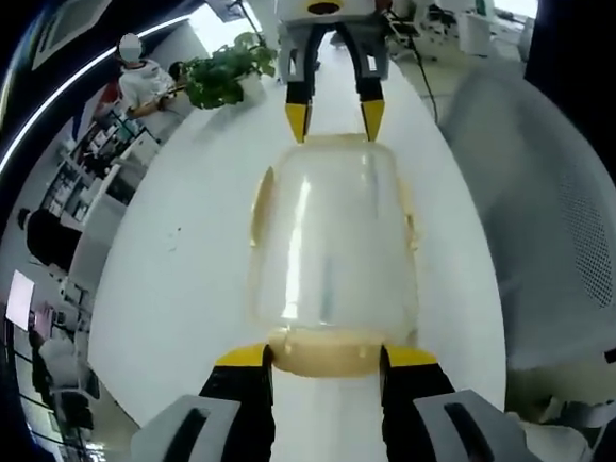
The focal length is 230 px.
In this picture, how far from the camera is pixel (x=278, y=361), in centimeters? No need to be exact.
~11 cm
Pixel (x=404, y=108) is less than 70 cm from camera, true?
Yes
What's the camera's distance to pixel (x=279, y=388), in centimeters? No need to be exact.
~23 cm
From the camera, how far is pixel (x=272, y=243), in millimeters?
~163 mm
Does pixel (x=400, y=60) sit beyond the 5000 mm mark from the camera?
No
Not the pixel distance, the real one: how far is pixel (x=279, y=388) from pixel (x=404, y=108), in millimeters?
~569 mm
